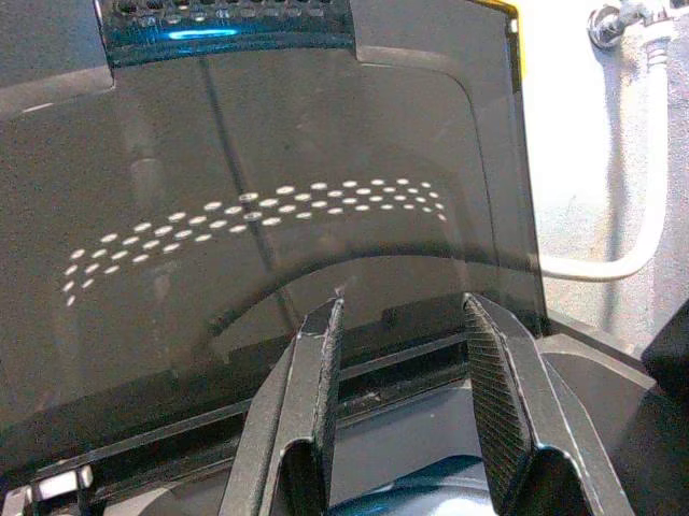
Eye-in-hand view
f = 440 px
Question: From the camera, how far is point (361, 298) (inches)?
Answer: 13.4

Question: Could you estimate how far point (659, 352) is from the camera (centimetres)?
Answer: 29.5

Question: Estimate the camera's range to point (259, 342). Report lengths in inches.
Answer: 12.7

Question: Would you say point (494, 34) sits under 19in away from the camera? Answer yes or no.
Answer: yes

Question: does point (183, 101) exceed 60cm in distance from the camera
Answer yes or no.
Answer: no

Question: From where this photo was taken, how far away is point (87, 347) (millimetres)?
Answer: 285

